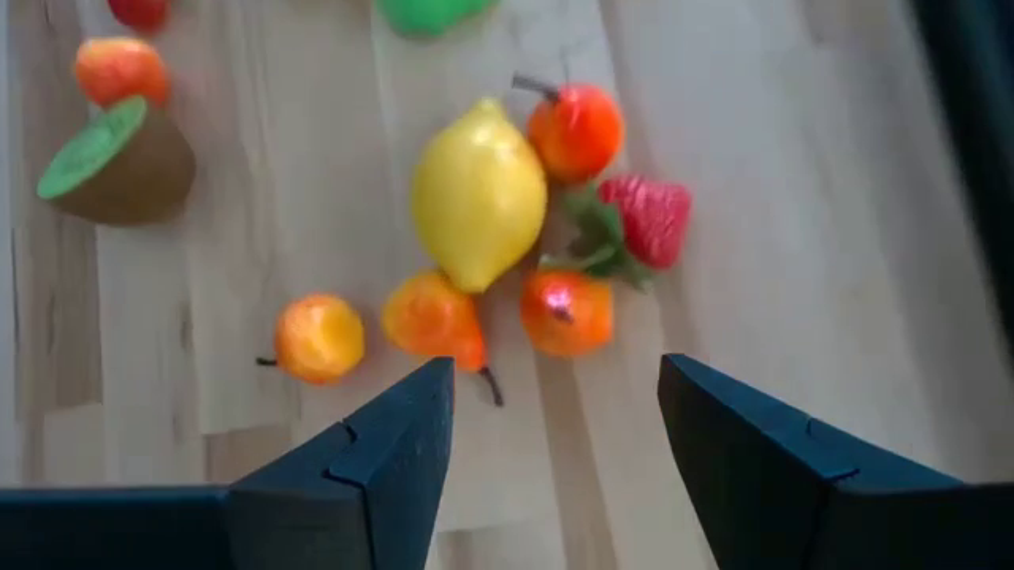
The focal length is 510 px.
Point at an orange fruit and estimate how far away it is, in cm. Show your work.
Position in the image: (121, 72)
Edge pixels: (121, 38), (121, 98)
Apparent size = 98 - 38 = 60 px
Actual size: about 2.3 cm
Depth = focal length * actual size / apparent size = 510 * 2.3 / 60 = 19.6 cm
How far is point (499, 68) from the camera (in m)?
0.190
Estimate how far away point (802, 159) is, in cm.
16.6
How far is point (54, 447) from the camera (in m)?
0.208
